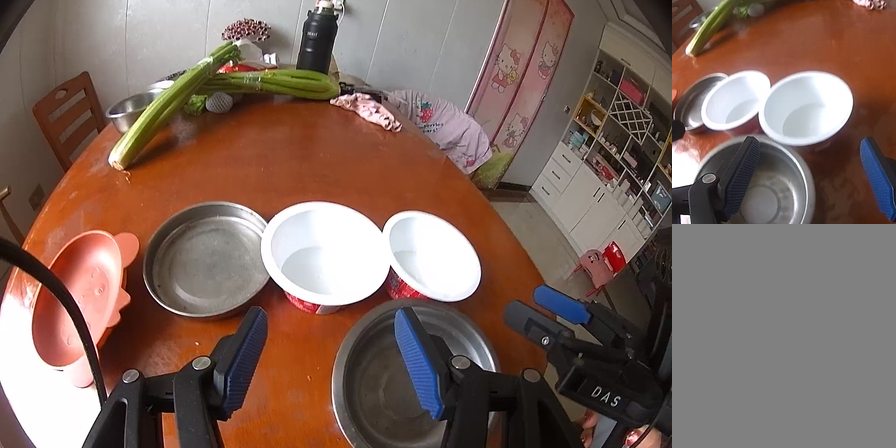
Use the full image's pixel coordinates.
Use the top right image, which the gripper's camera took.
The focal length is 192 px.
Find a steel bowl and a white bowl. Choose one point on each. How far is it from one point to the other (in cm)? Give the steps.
Steel bowl: at (768, 200), depth ~ 18.7 cm
White bowl: at (805, 109), depth ~ 27.0 cm
Difference across the image ~ 10.6 cm
Depth difference = 27.0 - 18.7 = 8.3 cm
Total distance = sqrt(difference across the image**2 + depth difference**2) = sqrt(10.6**2 + 8.3**2) = 13.5 cm
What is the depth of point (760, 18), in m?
0.605
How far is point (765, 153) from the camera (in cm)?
20.4
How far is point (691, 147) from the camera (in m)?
0.260
